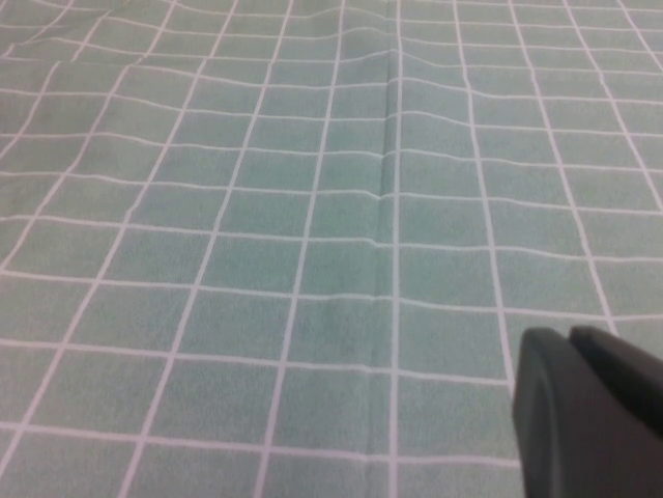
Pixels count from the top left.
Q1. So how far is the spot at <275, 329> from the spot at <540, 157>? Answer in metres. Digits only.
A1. 0.202

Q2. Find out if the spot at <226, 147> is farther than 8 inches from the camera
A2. yep

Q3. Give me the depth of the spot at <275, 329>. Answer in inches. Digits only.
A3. 11.1

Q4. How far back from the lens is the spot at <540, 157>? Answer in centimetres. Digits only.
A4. 37.7

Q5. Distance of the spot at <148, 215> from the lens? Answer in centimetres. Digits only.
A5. 33.9

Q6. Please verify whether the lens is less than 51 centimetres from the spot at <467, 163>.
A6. yep

